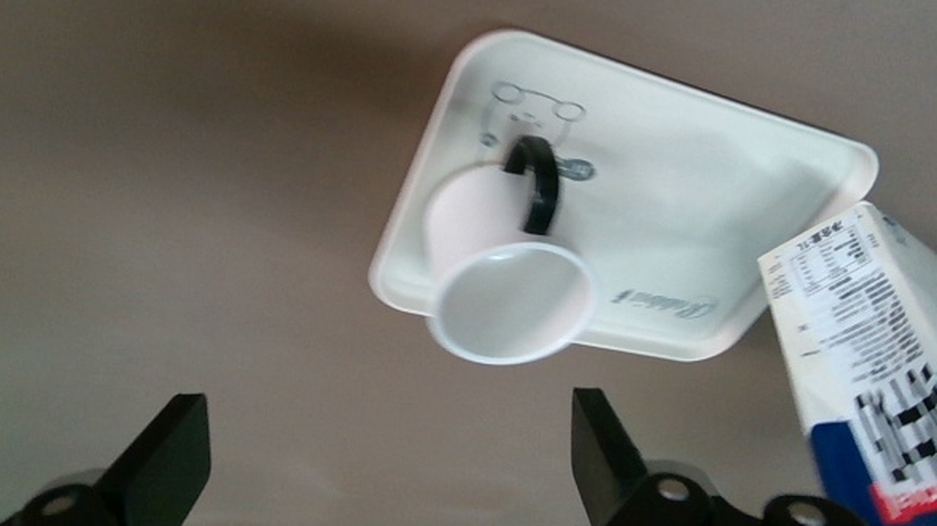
Q: how far ahead along the gripper direction is the black looped handle at pixel (532, 153)
I need it in millimetres.
A: 178
Q: Advance the TCP 67 mm along its approach direction: would it remain short of the cup at pixel (479, 248)? Yes or no?
A: yes
Q: Does the direction the gripper faces take it within 50 mm of the black looped handle at pixel (532, 153)? Yes or no?
A: no
